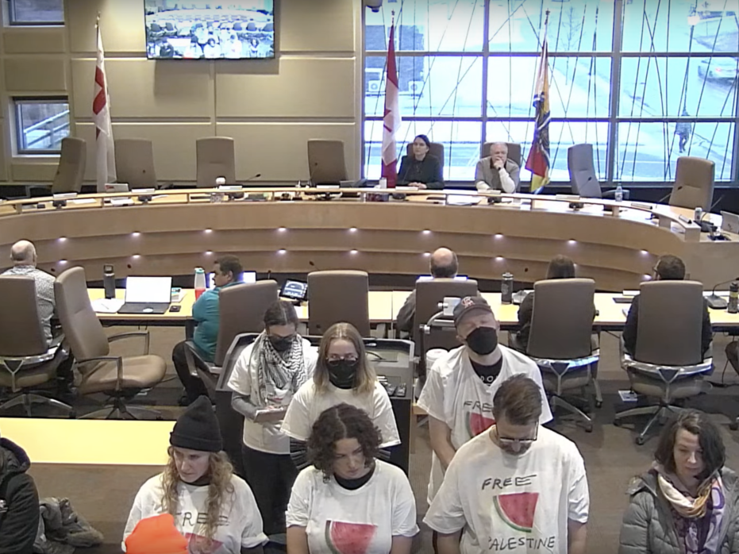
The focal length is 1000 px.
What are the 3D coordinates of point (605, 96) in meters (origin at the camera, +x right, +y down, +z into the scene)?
(2.75, -2.11, 11.76)

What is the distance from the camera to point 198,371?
5694mm

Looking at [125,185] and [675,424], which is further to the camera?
[125,185]

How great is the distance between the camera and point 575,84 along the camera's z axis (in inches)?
462

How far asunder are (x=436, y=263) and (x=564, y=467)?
3.04 metres

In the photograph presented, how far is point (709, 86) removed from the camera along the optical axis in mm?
11740

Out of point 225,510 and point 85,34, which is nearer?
point 225,510

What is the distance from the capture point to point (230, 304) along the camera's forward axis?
537 cm

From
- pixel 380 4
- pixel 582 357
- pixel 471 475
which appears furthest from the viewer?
pixel 380 4

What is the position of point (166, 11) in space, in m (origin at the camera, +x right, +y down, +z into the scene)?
(-2.27, -2.97, 11.10)

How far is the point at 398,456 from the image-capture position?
4.18 meters

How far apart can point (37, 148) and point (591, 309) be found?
8.19 m

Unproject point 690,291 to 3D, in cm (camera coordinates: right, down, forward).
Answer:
(177, 8, 557)

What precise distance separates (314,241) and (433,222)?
1100 millimetres

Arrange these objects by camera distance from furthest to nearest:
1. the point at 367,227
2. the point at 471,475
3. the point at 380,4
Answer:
1. the point at 380,4
2. the point at 367,227
3. the point at 471,475

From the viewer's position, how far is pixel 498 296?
267 inches

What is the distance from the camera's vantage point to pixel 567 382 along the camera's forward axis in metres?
5.85

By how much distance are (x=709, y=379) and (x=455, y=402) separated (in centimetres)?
376

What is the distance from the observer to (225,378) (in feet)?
14.6

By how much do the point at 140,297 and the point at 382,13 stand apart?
20.3 ft

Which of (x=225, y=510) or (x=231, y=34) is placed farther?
(x=231, y=34)

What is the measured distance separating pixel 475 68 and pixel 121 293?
628 centimetres

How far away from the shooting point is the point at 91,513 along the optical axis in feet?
16.1
